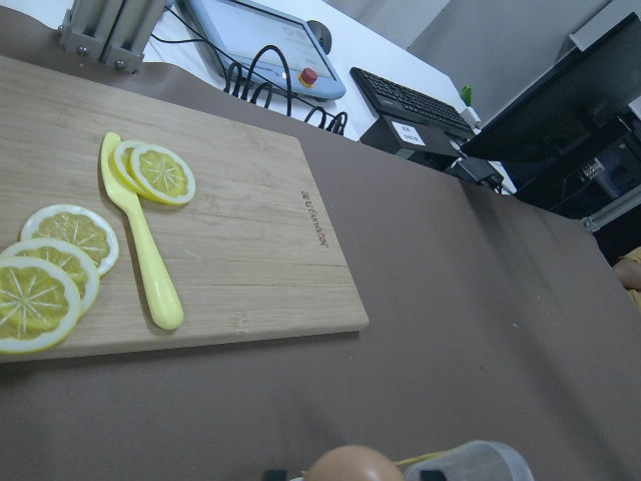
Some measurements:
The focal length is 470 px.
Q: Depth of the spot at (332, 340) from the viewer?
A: Depth: 16.9 inches.
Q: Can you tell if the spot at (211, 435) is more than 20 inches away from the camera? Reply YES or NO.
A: NO
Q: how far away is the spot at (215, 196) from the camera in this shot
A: 16.3 inches from the camera.
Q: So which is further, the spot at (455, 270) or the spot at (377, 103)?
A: Farther: the spot at (377, 103)
